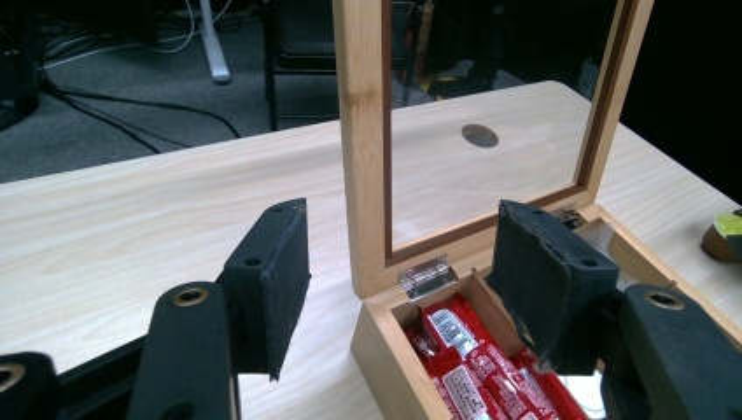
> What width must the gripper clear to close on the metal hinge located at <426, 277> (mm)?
About 18 mm
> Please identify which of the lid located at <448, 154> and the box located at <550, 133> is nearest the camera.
The lid
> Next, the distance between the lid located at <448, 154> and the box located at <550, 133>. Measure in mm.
About 96 mm
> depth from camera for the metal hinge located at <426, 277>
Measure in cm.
About 24.7 cm
